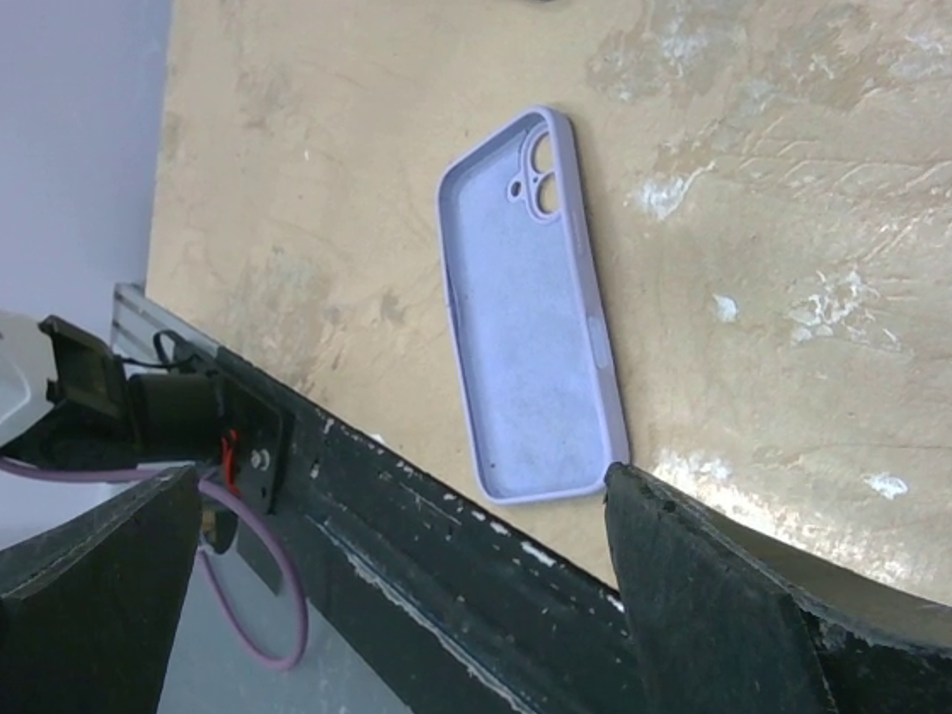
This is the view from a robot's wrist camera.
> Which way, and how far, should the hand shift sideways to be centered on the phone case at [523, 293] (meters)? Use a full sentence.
Measured left/right from the fingertips, the phone case at [523, 293] sits 0.051 m right.
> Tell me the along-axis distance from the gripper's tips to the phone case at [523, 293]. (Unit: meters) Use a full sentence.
Looking down the gripper's axis, the fingertips are behind the phone case at [523, 293] by 0.154 m.
